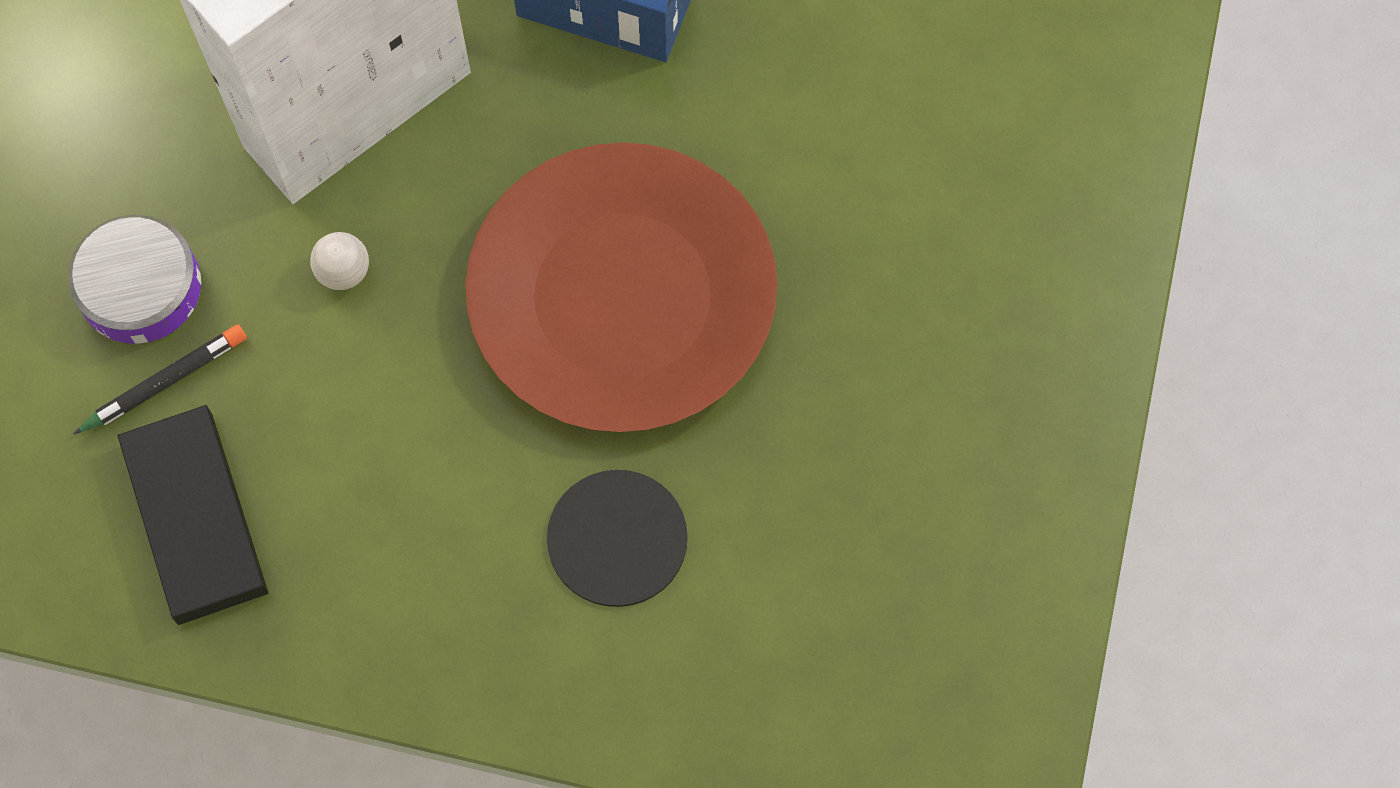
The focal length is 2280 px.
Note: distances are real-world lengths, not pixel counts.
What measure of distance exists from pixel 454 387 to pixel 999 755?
0.441 m

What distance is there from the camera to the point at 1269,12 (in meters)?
2.582

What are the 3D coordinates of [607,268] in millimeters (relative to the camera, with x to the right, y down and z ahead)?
(-64, -87, 1581)

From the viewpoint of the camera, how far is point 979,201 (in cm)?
160.3

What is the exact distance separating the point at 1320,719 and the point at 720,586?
103.3cm

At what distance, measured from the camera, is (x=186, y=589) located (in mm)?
1486

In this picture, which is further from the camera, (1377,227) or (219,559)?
(1377,227)

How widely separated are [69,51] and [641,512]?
1.773 ft

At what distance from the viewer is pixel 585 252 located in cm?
158.5

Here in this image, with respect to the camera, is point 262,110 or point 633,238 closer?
point 262,110

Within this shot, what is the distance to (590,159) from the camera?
159.0 cm

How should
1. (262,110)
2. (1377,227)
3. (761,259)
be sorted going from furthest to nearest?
(1377,227) → (761,259) → (262,110)

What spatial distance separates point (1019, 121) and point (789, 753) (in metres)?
0.483

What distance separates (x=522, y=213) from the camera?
1.581 meters

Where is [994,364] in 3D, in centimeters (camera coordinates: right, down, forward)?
(20.2, -2.0, 156.2)

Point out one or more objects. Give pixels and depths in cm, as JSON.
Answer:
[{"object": "can", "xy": [134, 279], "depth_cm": 154.4}, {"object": "plate", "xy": [621, 287], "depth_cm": 157.6}]

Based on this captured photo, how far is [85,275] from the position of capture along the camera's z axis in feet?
5.068

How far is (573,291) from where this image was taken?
1.575m
